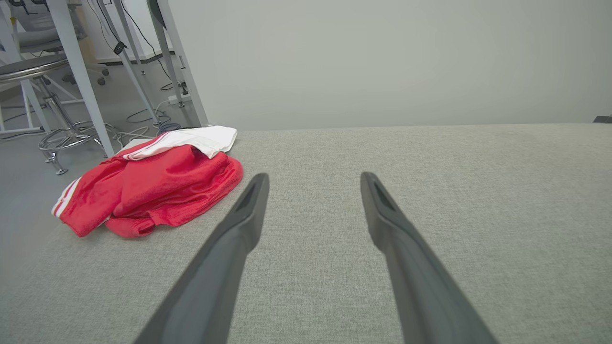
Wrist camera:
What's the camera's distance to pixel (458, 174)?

31.3 centimetres

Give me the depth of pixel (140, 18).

237.0 centimetres

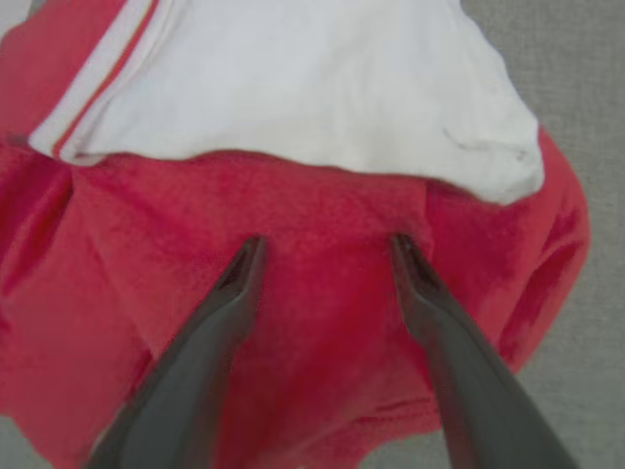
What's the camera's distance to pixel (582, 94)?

11.3 centimetres

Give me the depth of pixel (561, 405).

10.7 centimetres

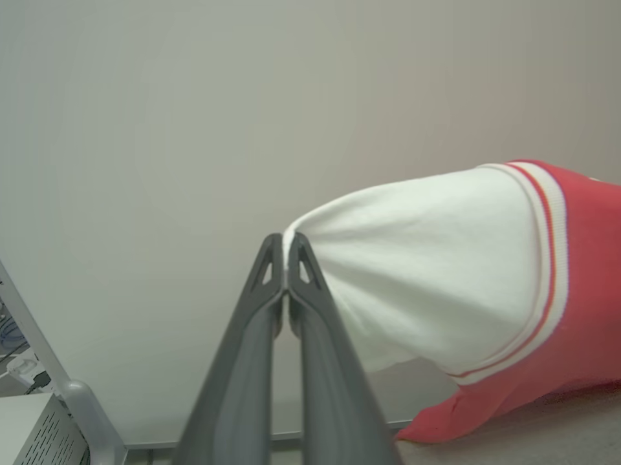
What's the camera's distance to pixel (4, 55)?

22.7 centimetres

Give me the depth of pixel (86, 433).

44.5 centimetres

